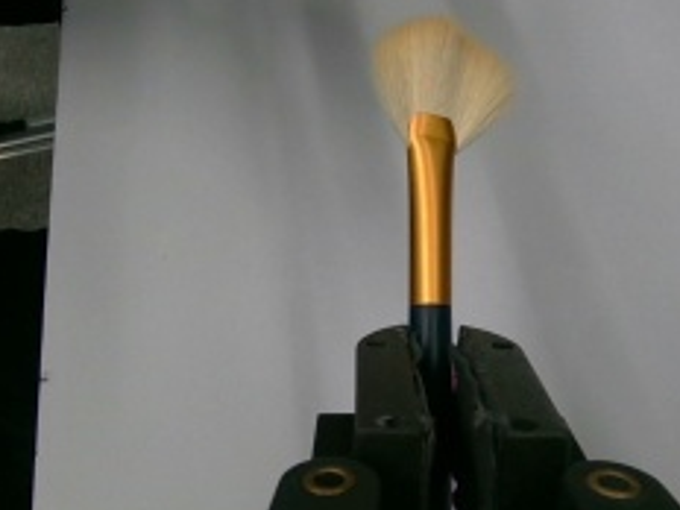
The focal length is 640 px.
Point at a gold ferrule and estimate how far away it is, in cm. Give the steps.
Position in the image: (432, 133)
Edge pixels: (432, 115), (432, 303)
Size in pixels = 303 - 115 = 188 px
Physical size ≈ 2.7 cm
Depth = focal length · physical size / size in pixels = 640 · 2.7 / 188 = 9.2 cm
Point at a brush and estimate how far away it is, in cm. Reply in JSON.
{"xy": [441, 74], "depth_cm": 9.2}
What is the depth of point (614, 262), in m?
0.21
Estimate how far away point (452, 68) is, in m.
0.09
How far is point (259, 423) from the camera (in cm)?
19.5
